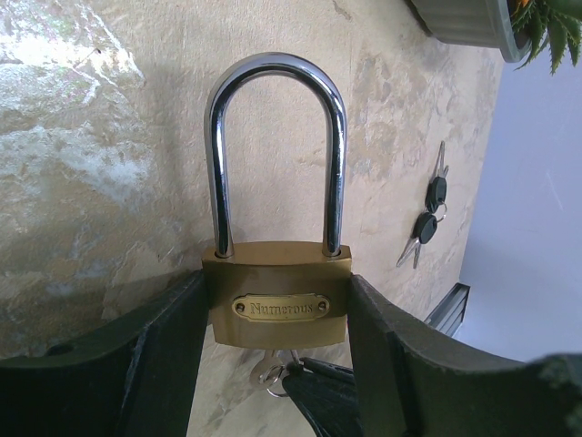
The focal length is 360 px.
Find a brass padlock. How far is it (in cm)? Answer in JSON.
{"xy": [277, 291], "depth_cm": 13.6}
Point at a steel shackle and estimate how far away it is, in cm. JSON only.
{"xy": [265, 64], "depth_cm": 9.9}
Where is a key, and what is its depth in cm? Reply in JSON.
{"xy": [425, 227], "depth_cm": 34.4}
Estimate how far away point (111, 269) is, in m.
0.119
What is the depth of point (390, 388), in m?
0.078
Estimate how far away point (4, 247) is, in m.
0.095
